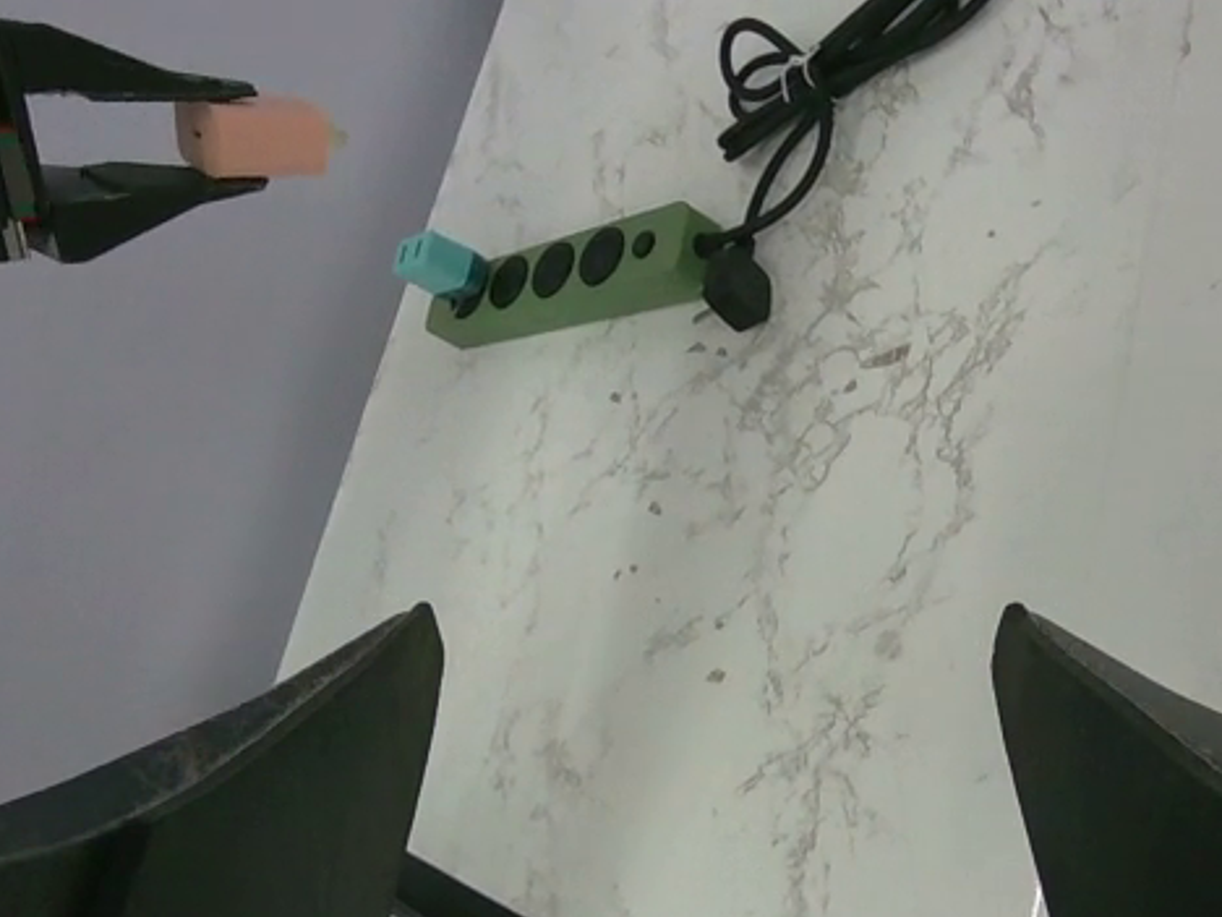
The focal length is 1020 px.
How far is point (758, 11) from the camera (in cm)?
61.8
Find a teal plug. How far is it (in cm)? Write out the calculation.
Position in the image: (437, 265)
Endpoints: (399, 246), (481, 287)
Apparent span = √((481 - 399)² + (287 - 246)²) = 92 px
Physical span ≈ 5.6 cm
Distance = focal length × physical span / apparent span = 1020 × 5.6 / 92 = 62.1 cm
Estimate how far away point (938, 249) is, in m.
0.471
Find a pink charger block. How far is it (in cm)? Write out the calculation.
Position in the image: (257, 134)
Endpoints: (254, 97), (254, 176)
Apparent span = 176 - 97 = 79 px
Physical span ≈ 2.8 cm
Distance = focal length × physical span / apparent span = 1020 × 2.8 / 79 = 36.2 cm
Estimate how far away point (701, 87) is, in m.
0.632
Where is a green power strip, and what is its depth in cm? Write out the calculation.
Position in the image: (635, 265)
Endpoints: (564, 240), (580, 322)
Apparent span = √((580 - 564)² + (322 - 240)²) = 84 px
Physical span ≈ 5.0 cm
Distance = focal length × physical span / apparent span = 1020 × 5.0 / 84 = 60.7 cm
